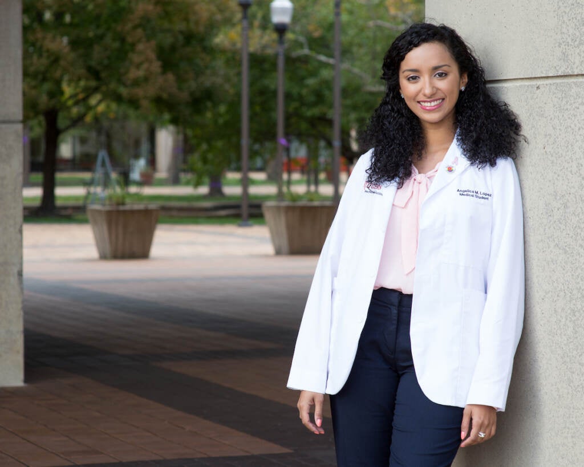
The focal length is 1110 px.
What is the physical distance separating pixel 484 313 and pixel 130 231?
13.9 meters

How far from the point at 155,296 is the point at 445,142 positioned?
9162 millimetres

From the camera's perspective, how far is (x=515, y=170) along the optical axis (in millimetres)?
2949

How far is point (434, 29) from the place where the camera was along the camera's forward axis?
2.95m

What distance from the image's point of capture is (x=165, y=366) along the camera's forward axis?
7.86 metres

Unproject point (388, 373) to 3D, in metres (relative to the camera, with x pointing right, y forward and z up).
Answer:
(0.26, 2.99, -0.38)

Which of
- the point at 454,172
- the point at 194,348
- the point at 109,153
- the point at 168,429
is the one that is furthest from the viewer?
the point at 109,153

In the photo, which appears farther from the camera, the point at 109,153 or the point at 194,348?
the point at 109,153

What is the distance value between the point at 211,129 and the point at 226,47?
8.78 ft

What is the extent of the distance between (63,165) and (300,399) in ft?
224

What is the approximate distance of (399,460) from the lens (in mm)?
2922

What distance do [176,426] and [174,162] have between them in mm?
49730

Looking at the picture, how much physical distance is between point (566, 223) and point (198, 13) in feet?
81.6

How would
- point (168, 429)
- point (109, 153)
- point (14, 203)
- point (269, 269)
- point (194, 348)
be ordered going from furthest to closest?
point (109, 153)
point (269, 269)
point (194, 348)
point (14, 203)
point (168, 429)

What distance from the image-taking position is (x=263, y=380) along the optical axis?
24.2 feet

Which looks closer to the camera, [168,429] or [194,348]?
[168,429]

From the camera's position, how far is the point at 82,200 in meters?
34.2

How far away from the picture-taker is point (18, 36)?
7.07m

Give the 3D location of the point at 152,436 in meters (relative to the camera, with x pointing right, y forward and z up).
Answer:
(-0.72, 5.76, -1.05)

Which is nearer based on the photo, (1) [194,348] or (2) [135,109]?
(1) [194,348]

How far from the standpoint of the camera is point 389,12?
25.9 meters

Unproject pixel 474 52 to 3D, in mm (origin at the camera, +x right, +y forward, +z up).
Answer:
(507, 3086, 505)

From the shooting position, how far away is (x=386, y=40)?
1092 inches
